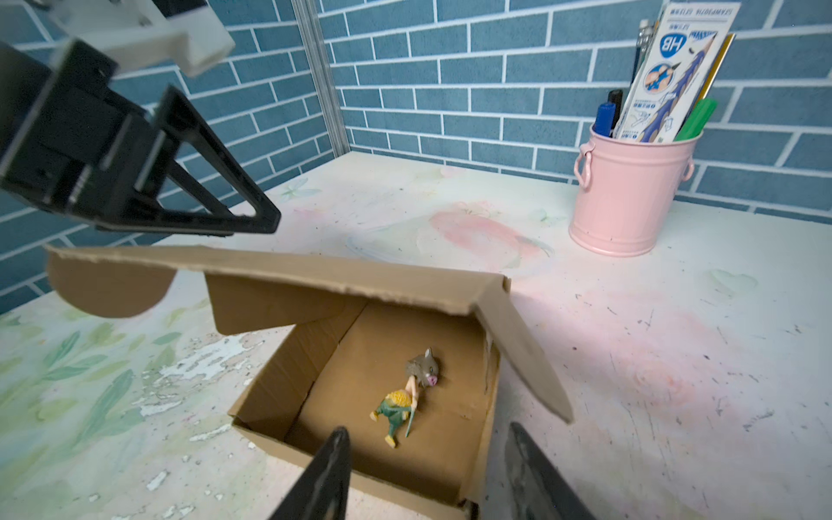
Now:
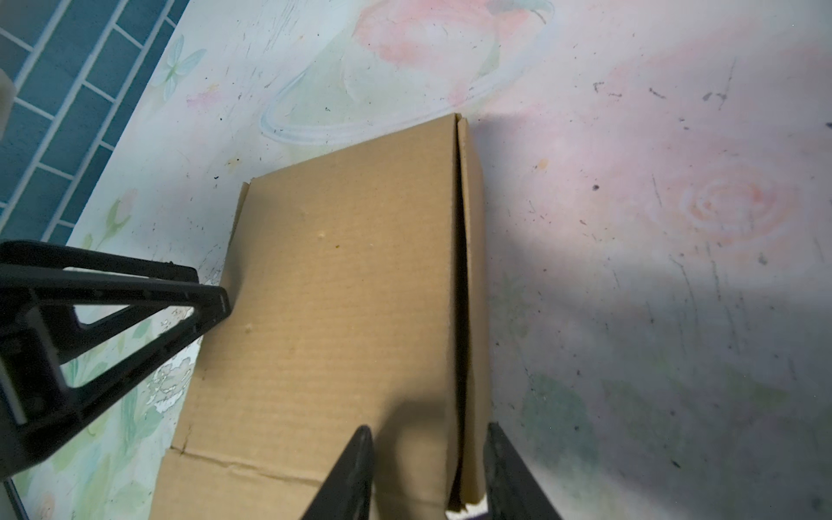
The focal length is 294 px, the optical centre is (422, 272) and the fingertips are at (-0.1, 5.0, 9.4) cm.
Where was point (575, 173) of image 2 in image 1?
[562, 336]
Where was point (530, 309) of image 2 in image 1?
[524, 412]
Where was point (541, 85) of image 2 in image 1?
[544, 284]
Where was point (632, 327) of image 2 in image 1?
[597, 444]
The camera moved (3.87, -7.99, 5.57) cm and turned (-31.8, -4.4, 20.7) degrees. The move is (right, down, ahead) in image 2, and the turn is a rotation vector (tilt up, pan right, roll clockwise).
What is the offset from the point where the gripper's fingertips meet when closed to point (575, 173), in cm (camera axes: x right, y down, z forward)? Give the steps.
Same point in image 1: (562, 336)
Lens distortion: small, but non-square pixels can throw off triangulation
Estimated depth ≈ 17.1 cm
Right of the camera ≈ 8.9 cm
Down from the camera ≈ -5.4 cm
From the fingertips = (right, down, depth) - fingertips = (8.9, -5.4, 17.1) - (-0.1, 5.0, 9.4) = (9.0, -10.4, 7.7) cm
Would closing now pinch that exact spot? no
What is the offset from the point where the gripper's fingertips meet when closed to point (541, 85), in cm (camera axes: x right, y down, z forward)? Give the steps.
Same point in image 1: (544, 284)
Lens distortion: small, but non-square pixels can throw off triangulation
Estimated depth ≈ 19.4 cm
Right of the camera ≈ 7.8 cm
Down from the camera ≈ -11.6 cm
From the fingertips = (right, down, depth) - fingertips = (7.8, -11.6, 19.4) - (-0.1, 5.0, 9.4) = (7.9, -16.6, 10.0) cm
Would closing now pinch that exact spot? no
